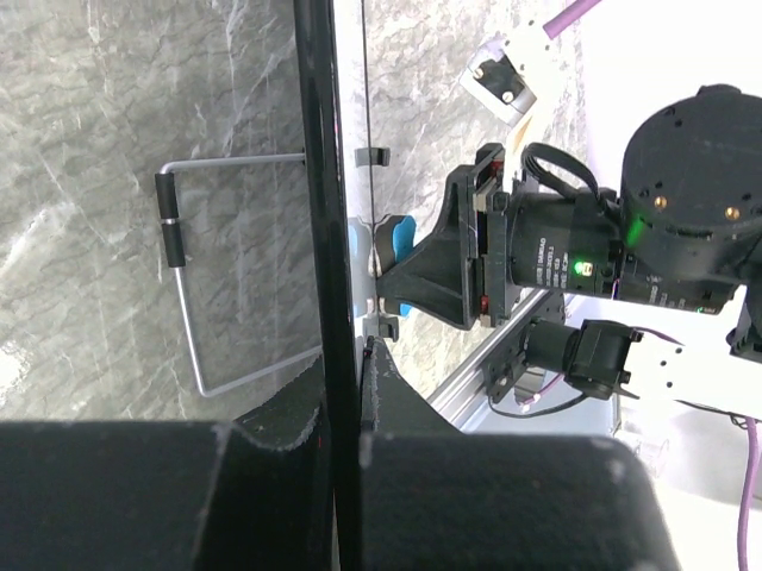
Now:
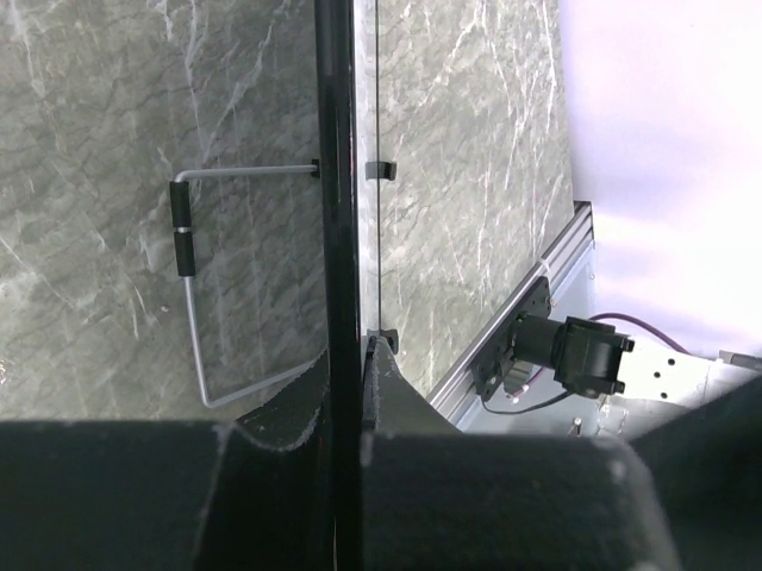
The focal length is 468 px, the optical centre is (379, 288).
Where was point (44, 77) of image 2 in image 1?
[100, 26]
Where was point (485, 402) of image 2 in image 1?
[494, 404]
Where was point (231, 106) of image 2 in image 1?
[265, 74]
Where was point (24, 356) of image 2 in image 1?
[56, 281]
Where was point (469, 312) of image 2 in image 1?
hidden
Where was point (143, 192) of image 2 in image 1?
[178, 143]
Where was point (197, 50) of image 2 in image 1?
[237, 19]
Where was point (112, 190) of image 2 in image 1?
[150, 137]
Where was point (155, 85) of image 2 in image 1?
[197, 45]
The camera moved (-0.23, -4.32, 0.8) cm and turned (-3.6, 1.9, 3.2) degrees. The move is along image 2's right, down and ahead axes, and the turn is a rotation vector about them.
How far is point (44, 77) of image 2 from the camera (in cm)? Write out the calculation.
Match in image 1: (100, 26)
Lens distortion: small
Without the rotation = (100, 26) rotated by (3.6, -1.9, -3.2) degrees = (51, -3)
Disparity in y = -3 - 77 = -80 px
Pixels from centre = -3 - 288 = -291 px
Depth = (focal length · move down - pixels from centre · move ahead) / disparity = (468 · (-4.32) - (-291) · 0.8) / (-80) = (-2021.76 - (-232.8)) / (-80) = -1788.96 / (-80) = 22.4 cm
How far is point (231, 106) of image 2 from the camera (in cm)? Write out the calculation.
Match in image 1: (265, 74)
Lens distortion: small
Without the rotation = (265, 74) rotated by (3.6, -1.9, -3.2) degrees = (231, 43)
Disparity in y = 43 - 106 = -63 px
Pixels from centre = 43 - 288 = -245 px
Depth = (focal length · move down - pixels from centre · move ahead) / disparity = (468 · (-4.32) - (-245) · 0.8) / (-63) = (-2021.76 - (-196)) / (-63) = -1825.76 / (-63) = 29.0 cm
